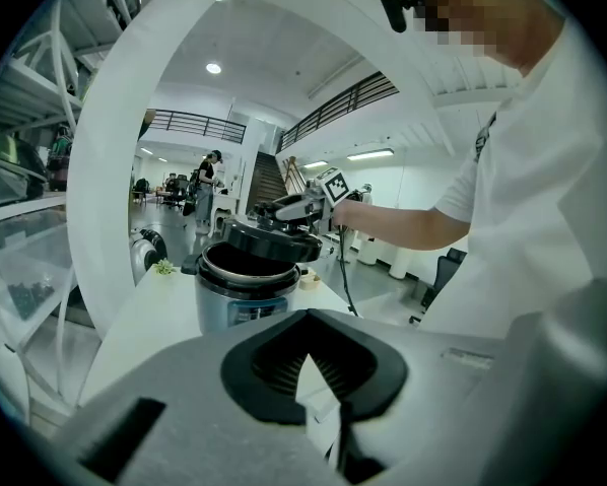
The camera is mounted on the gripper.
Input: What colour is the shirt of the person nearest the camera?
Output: White
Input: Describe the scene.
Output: A person in a white top uses a hand-held device with a square black-and-white marker to hold a dark lid over an open cooker on a white table. Behind them is a large white indoor space with stairs, railings and other people in the background.
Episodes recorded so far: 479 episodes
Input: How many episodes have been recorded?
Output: So far, 479 episodes have been recorded.
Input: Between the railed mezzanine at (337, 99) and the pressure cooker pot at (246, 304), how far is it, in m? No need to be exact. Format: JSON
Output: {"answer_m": 4.6}
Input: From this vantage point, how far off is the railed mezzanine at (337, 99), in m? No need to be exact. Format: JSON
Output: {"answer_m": 2.9}
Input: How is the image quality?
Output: The picture is brightly lit but somewhat soft, with strong fisheye distortion and dark corners.
